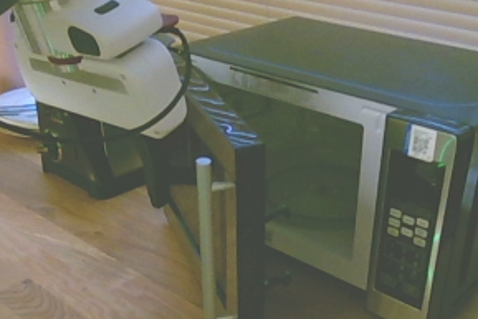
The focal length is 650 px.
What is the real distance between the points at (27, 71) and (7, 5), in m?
0.182
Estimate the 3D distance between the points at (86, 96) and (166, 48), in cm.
10.2
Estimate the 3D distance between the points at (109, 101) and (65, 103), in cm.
7.8
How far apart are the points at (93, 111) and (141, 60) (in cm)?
10.2
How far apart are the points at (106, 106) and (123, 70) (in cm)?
7.1
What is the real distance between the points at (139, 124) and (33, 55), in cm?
14.2
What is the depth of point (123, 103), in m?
0.563
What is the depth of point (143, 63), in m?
0.525
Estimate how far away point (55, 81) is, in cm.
61.8
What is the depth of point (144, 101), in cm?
53.4
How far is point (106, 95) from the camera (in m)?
0.573
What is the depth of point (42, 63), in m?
0.618
